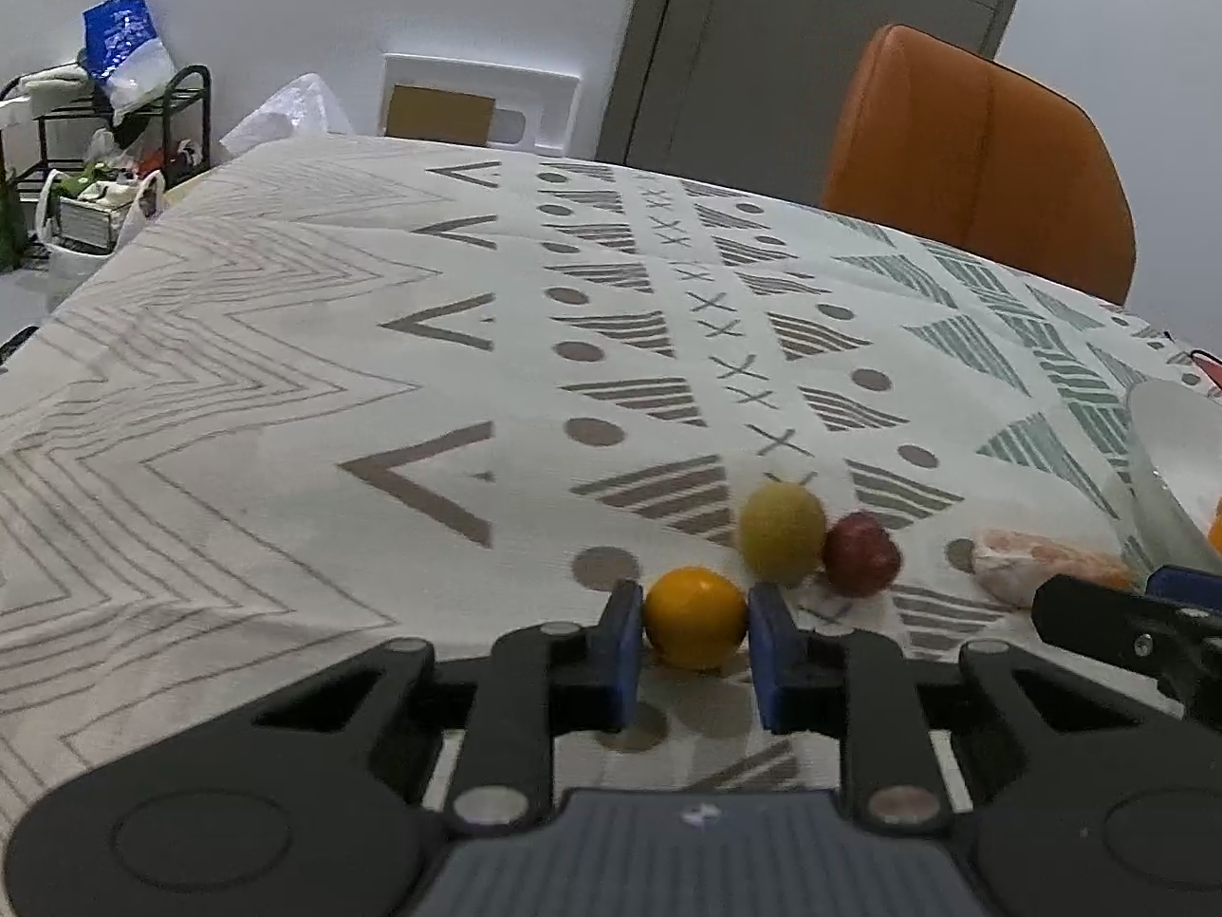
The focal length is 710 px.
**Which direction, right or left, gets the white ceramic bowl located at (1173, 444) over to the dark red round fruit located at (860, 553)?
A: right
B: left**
B

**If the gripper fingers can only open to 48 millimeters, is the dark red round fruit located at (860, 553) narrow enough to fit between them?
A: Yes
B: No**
A

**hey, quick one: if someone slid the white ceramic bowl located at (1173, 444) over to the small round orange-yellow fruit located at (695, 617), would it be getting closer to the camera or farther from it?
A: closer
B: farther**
A

